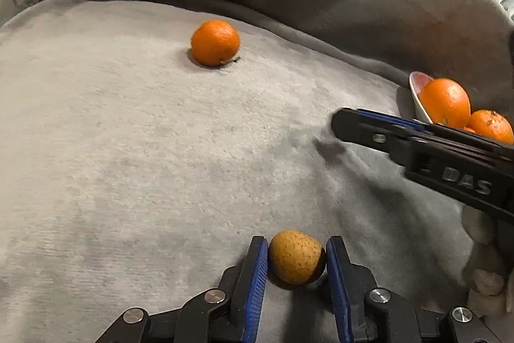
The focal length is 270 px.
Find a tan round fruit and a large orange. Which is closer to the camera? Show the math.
Tan round fruit: pixel (296, 256), depth ≈ 11.4 cm
Large orange: pixel (444, 100), depth ≈ 24.9 cm
Comparison: 11.4 < 24.9
Answer: tan round fruit
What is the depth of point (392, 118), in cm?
16.4
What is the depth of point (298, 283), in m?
0.12
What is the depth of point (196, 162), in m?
0.14
